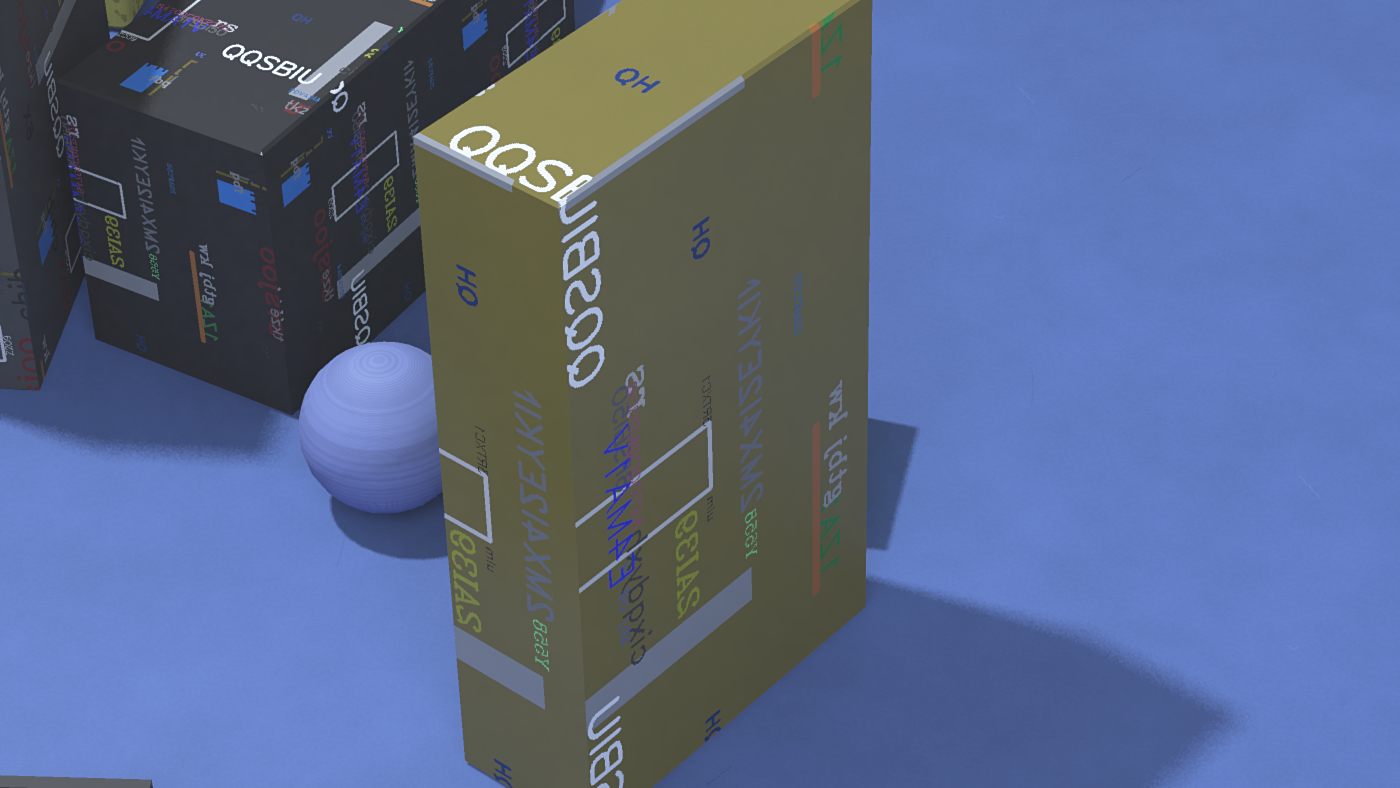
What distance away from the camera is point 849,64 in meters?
0.74

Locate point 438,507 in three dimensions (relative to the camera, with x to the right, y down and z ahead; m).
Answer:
(-0.061, 0.027, 0.874)

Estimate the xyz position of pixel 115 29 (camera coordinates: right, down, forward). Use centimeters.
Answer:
(-16.2, -10.1, 103.5)

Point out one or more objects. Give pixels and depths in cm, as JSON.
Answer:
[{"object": "ball", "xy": [374, 428], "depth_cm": 84.6}]

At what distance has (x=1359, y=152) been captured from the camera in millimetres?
978

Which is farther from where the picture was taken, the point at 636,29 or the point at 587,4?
the point at 587,4

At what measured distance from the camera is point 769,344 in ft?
2.50

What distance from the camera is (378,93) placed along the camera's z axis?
88.8 cm

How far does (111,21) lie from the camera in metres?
1.03

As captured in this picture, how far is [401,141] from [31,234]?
0.09 m

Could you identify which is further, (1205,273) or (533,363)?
(1205,273)

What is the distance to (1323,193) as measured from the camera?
3.162ft

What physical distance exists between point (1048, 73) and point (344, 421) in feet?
0.84

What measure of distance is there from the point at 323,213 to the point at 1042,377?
0.18 meters

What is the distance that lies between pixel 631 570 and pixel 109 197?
202mm

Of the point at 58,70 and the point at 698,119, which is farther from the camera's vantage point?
the point at 58,70

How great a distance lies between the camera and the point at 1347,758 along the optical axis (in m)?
0.80

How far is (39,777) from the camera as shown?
78.1 cm
